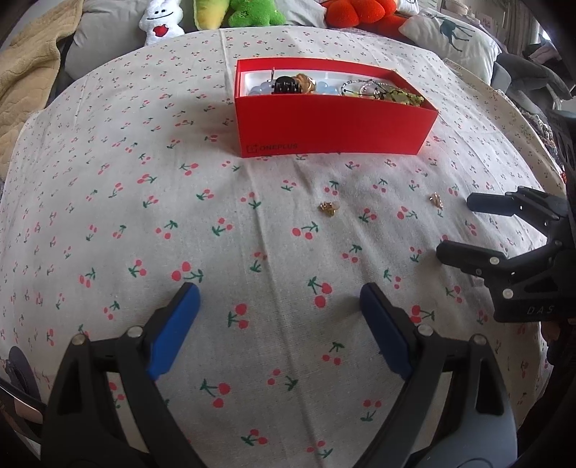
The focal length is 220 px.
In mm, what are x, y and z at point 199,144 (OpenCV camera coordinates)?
(-67, -70, 171)

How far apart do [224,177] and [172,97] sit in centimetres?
16.3

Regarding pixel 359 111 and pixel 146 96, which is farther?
pixel 146 96

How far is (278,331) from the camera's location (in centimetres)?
10.1

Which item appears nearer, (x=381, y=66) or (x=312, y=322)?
(x=312, y=322)

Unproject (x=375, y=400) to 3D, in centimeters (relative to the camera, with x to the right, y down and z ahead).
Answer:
(4.9, 8.7, 7.8)

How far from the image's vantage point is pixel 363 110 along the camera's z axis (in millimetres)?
143

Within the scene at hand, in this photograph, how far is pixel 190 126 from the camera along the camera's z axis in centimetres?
18.4

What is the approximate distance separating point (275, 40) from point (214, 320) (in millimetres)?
434

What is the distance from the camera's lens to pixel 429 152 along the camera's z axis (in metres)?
0.186

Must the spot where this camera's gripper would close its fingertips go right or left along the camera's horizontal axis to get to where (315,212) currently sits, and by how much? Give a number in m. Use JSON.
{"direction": "right", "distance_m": 0.025}

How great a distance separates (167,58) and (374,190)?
39.8 centimetres

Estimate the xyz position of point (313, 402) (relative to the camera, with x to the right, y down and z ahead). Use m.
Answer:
(0.017, 0.083, 0.080)

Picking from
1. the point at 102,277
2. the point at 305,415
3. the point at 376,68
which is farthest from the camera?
the point at 376,68

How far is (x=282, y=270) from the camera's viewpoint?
12.1 centimetres

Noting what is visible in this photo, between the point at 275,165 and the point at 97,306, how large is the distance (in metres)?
0.163

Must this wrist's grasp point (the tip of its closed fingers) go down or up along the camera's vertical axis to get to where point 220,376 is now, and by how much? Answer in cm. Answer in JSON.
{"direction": "down", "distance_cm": 3.8}

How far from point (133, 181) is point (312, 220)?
0.465 feet

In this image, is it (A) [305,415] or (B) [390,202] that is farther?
(B) [390,202]

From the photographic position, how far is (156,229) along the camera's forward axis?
0.127 meters

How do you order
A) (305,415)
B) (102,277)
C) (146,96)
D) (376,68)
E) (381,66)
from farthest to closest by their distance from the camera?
1. (381,66)
2. (146,96)
3. (376,68)
4. (102,277)
5. (305,415)

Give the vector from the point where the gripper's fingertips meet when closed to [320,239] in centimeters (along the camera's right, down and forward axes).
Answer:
(2.6, -2.7, 0.3)

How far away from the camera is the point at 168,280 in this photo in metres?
0.112

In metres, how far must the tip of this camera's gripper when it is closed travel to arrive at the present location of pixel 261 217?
0.043

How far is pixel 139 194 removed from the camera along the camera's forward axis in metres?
0.140

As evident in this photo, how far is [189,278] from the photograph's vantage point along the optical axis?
0.375 ft

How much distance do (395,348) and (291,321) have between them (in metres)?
0.054
